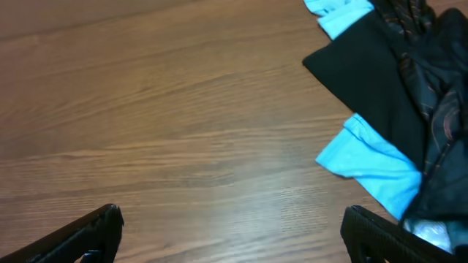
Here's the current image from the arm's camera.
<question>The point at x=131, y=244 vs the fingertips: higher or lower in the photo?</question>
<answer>lower</answer>
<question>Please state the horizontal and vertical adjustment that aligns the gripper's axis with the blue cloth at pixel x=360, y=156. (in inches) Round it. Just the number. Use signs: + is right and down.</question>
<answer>(+7, +4)</answer>
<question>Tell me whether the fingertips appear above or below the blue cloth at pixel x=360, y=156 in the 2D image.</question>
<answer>below</answer>
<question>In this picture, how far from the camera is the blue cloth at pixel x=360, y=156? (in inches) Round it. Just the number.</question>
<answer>13</answer>
